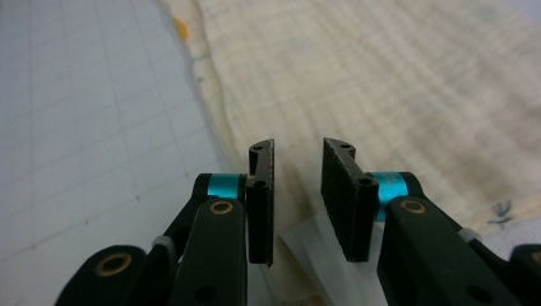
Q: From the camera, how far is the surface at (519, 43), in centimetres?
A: approx. 13.2cm
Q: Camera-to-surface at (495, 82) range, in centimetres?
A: approx. 12.5cm
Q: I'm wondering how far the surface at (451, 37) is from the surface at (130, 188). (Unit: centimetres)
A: approx. 17.3cm
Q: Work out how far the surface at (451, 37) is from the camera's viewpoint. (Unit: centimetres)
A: approx. 14.0cm
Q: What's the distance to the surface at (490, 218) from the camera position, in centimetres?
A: approx. 10.0cm
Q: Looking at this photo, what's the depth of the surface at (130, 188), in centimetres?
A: approx. 12.5cm
